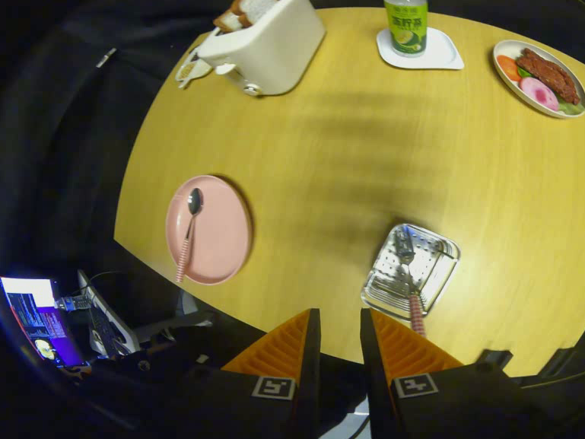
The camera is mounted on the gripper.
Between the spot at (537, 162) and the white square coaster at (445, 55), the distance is 25 centimeters.
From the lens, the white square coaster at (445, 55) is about 27 centimeters away.
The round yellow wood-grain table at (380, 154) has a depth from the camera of 32 centimeters.
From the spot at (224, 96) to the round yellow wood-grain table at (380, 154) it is 37 centimeters.
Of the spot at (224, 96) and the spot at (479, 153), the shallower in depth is the spot at (479, 153).
